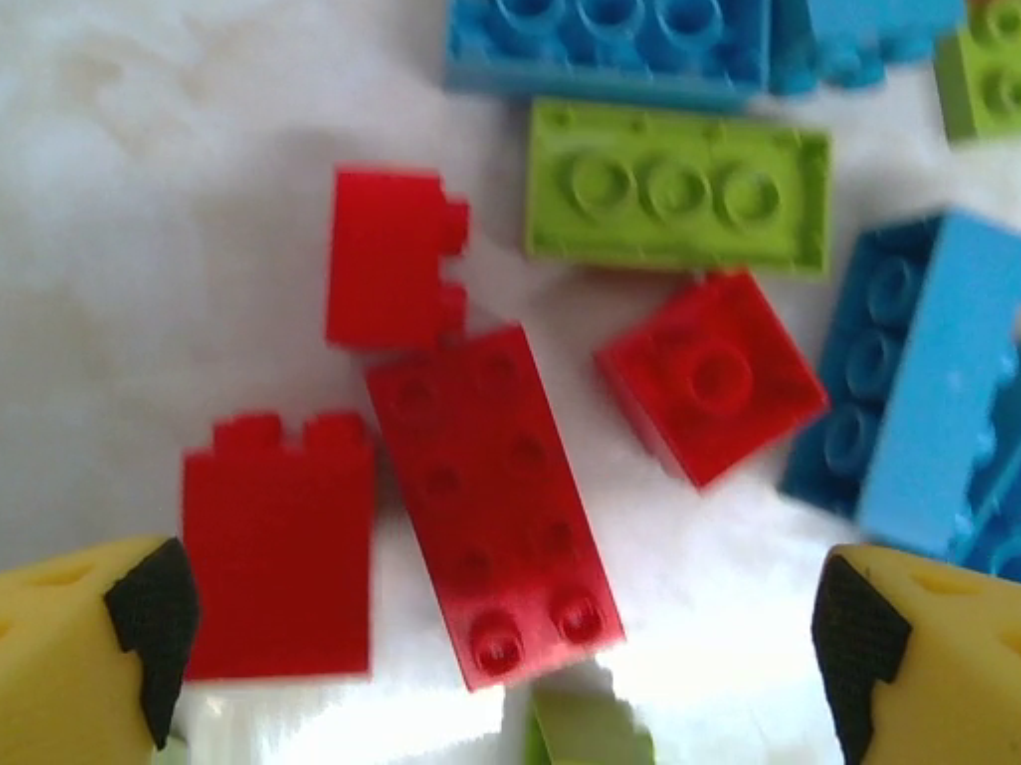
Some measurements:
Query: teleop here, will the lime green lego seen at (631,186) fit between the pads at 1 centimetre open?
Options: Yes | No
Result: No
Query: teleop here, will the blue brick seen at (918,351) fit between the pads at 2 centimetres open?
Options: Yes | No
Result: No
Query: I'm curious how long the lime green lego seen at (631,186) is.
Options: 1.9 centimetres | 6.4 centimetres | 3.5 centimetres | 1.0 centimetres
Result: 6.4 centimetres
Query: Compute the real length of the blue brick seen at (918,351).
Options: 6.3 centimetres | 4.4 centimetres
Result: 6.3 centimetres
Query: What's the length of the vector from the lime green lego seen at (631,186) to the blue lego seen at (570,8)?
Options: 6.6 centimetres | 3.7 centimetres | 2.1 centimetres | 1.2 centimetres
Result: 3.7 centimetres
